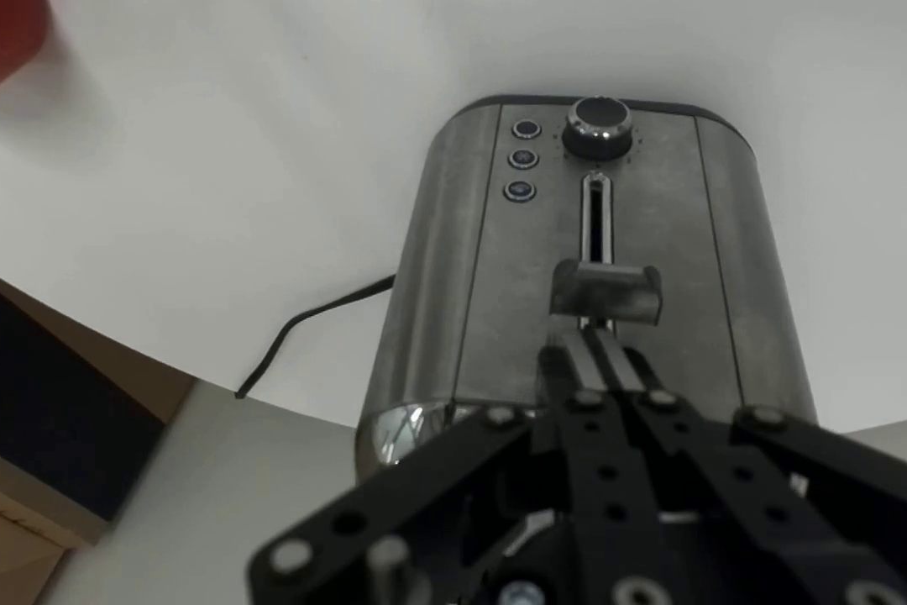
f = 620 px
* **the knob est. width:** 2.6 centimetres
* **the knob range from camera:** 24.1 centimetres
